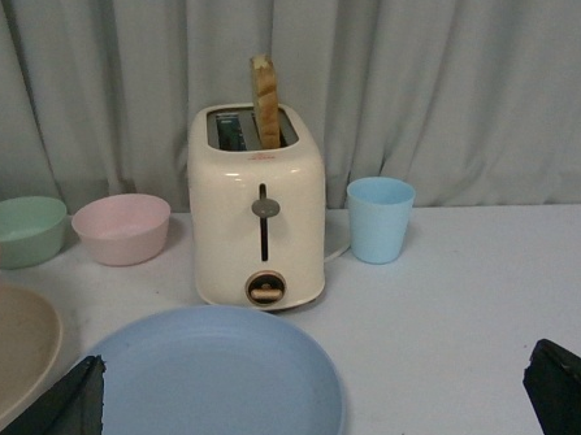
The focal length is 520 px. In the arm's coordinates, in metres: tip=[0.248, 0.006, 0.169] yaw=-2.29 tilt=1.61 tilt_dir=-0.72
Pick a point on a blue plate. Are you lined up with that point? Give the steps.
Blue plate: pixel (215, 430)
Where the gripper would land if lowered straight down: below the picture
Error right in the picture ≈ -0.045 m
Error up in the picture ≈ 0.216 m
Picture right, in the arm's axes = (cos(yaw), sin(yaw)) = (cos(-2.29), sin(-2.29)) = (-0.659, -0.752)
Picture up, in the arm's axes = (-sin(yaw), cos(yaw)) = (0.752, -0.659)
Move = error right * picture right + error up * picture up = -0.045 * (-0.659, -0.752) + 0.216 * (0.752, -0.659) = (0.192, -0.109) m
New position = tip + move = (0.248, 0.006) + (0.192, -0.109) = (0.440, -0.103) m
Length of the move = sqrt(0.192^2 + (-0.109)^2) = 0.221 m
Lined up (within 0.02 m)? 0.221 >= 0.02, so no
